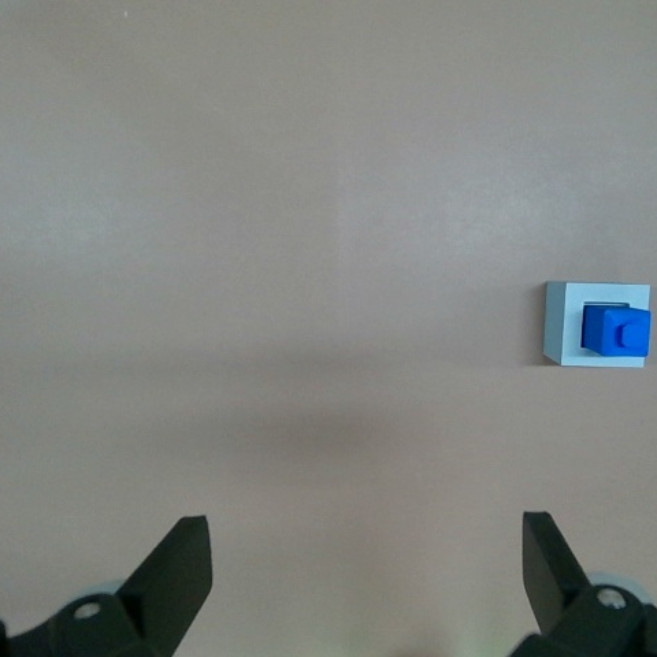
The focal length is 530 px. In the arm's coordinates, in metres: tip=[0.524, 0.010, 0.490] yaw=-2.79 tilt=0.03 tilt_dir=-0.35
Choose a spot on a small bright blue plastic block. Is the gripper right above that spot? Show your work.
Small bright blue plastic block: pixel (615, 329)
Going straight down, the gripper lands at: (406, 327)
Error right in the picture ≈ 0.205 m
Error up in the picture ≈ 0.010 m
Picture right, in the arm's axes = (cos(yaw), sin(yaw)) = (cos(-2.79), sin(-2.79)) = (-0.939, -0.344)
Picture up, in the arm's axes = (-sin(yaw), cos(yaw)) = (0.344, -0.939)
Move = error right × picture right + error up × picture up = 0.205 × (-0.939, -0.344) + 0.010 × (0.344, -0.939) = (-0.189, -0.080) m
New position = tip + move = (0.524, 0.010) + (-0.189, -0.080) = (0.335, -0.070) m
Length of the move = √((-0.189)² + (-0.080)²) = 0.205 m
Lined up (within 0.02 m)? 0.205 ≥ 0.02, so no
